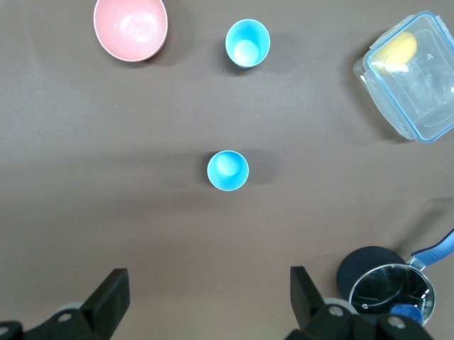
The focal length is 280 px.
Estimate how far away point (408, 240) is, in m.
0.61
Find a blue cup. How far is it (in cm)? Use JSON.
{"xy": [248, 42], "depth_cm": 53.1}
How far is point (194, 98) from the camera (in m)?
0.56
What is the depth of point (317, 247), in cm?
62.2
